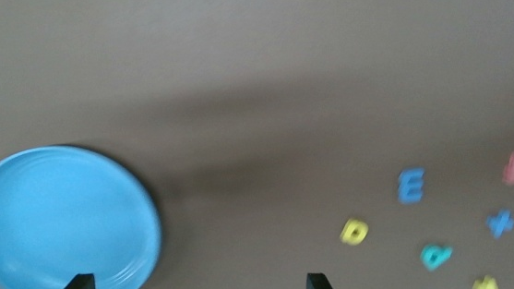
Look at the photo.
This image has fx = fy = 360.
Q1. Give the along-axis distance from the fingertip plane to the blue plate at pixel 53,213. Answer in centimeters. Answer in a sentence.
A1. Depth-wise, along the approach, the blue plate at pixel 53,213 lies in front of the fingers by 23 centimeters.

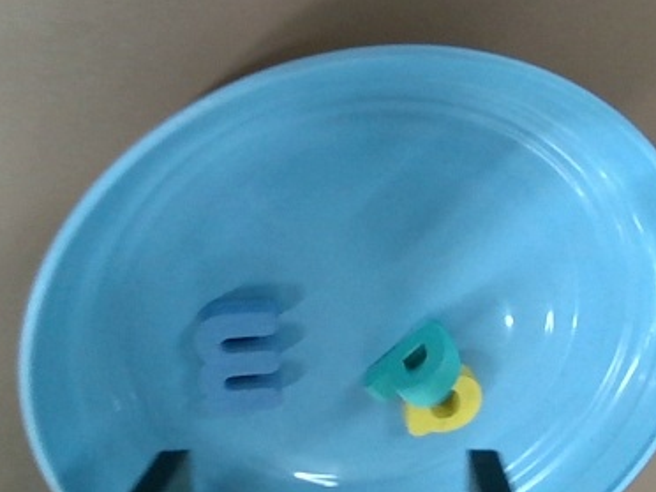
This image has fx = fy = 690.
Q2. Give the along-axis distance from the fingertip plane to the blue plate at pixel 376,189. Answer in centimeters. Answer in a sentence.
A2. Depth-wise, along the approach, the blue plate at pixel 376,189 lies in front of the fingers by 4 centimeters.

